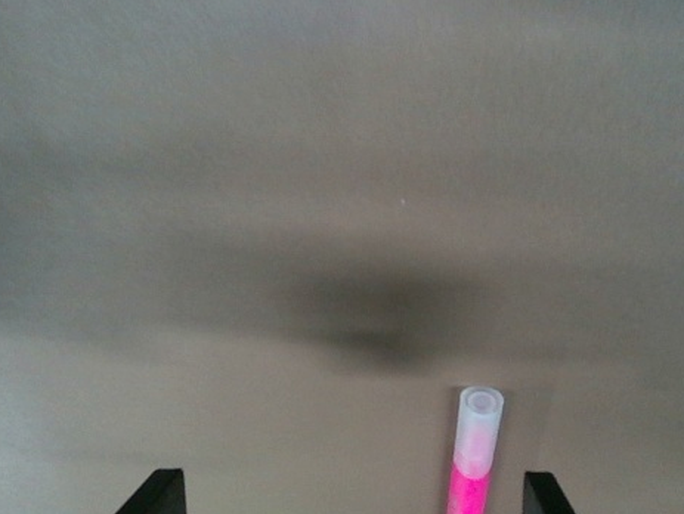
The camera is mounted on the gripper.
Q1. Determine whether point (206, 401) is located at a distance greater than 40 cm from the camera. Reply YES or NO.
A1. NO

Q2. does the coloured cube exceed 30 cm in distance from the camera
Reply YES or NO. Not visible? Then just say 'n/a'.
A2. n/a

